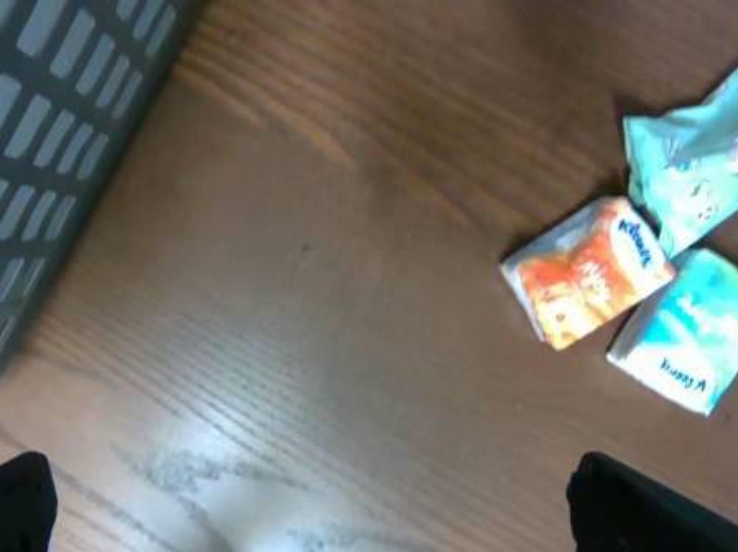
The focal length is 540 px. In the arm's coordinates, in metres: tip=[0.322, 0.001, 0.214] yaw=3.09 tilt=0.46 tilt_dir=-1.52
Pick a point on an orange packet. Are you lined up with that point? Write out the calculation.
Orange packet: pixel (589, 270)
Spot straight below the gripper: (321, 353)
Error right in the image ≈ 0.138 m
Error up in the image ≈ 0.049 m
Image right, in the arm's axes = (cos(yaw), sin(yaw)) = (cos(3.09), sin(3.09)) = (-0.999, 0.052)
Image up, in the arm's axes = (-sin(yaw), cos(yaw)) = (-0.052, -0.999)
Move = error right * image right + error up * image up = 0.138 * (-0.999, 0.052) + 0.049 * (-0.052, -0.999) = (-0.140, -0.042) m
Target = tip + move = (0.322, 0.001) + (-0.140, -0.042) = (0.182, -0.041) m
Distance to move = sqrt((-0.140)^2 + (-0.042)^2) = 0.146 m
Lined up (within 0.02 m)? 0.146 >= 0.02, so no
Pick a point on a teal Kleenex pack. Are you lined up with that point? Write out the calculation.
Teal Kleenex pack: pixel (694, 329)
Spot straight below the gripper: (321, 353)
Error right in the image ≈ 0.193 m
Error up in the image ≈ 0.020 m
Image right, in the arm's axes = (cos(yaw), sin(yaw)) = (cos(3.09), sin(3.09)) = (-0.999, 0.052)
Image up, in the arm's axes = (-sin(yaw), cos(yaw)) = (-0.052, -0.999)
Move = error right * image right + error up * image up = 0.193 * (-0.999, 0.052) + 0.020 * (-0.052, -0.999) = (-0.194, -0.010) m
Target = tip + move = (0.322, 0.001) + (-0.194, -0.010) = (0.128, -0.009) m
Distance to move = sqrt((-0.194)^2 + (-0.010)^2) = 0.194 m
Lined up (within 0.02 m)? 0.194 >= 0.02, so no
